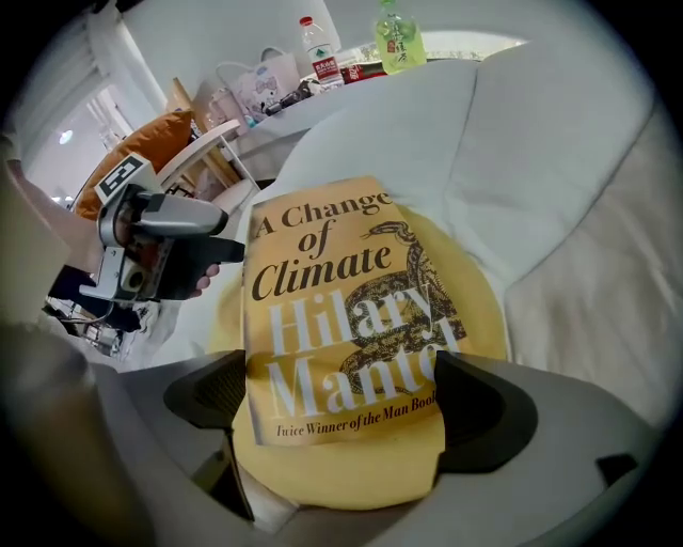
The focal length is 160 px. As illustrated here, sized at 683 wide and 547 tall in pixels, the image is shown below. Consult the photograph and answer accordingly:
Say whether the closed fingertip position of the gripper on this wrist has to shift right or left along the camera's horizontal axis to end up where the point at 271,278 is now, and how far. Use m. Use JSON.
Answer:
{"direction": "left", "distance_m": 0.045}

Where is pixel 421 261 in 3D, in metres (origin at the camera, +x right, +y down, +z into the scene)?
(0.057, -0.009, 0.109)

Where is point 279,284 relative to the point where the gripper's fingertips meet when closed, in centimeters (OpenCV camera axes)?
(-3.8, -4.5, 0.5)

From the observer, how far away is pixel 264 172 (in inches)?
29.39

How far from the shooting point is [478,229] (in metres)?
0.142

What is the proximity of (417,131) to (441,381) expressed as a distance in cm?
27.3

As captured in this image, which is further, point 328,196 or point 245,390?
point 328,196

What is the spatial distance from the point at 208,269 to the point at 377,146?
0.273 metres

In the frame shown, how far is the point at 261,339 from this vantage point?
98mm

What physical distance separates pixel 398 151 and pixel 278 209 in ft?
0.592

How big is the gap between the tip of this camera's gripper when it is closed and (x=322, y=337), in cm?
1.7

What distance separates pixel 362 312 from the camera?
10.0 centimetres

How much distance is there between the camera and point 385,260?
0.112 metres

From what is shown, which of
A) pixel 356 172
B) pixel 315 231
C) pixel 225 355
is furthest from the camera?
pixel 356 172

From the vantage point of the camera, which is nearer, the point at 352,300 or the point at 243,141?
the point at 352,300

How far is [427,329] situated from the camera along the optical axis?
0.305 feet

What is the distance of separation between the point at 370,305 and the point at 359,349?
0.029 metres

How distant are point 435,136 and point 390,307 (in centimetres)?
22.9

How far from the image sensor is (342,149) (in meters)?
0.218

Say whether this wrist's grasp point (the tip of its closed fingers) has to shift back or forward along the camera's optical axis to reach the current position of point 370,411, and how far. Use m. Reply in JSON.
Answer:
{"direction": "back", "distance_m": 0.031}

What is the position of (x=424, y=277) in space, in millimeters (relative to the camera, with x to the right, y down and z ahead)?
(57, 3, 105)

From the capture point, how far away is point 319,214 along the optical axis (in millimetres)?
133

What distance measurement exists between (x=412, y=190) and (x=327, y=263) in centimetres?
16.6

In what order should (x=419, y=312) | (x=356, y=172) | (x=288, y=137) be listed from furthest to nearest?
1. (x=288, y=137)
2. (x=356, y=172)
3. (x=419, y=312)

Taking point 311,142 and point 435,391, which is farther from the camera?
point 311,142

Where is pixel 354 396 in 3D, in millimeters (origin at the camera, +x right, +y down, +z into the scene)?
(8, 72, 80)

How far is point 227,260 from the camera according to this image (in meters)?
0.166
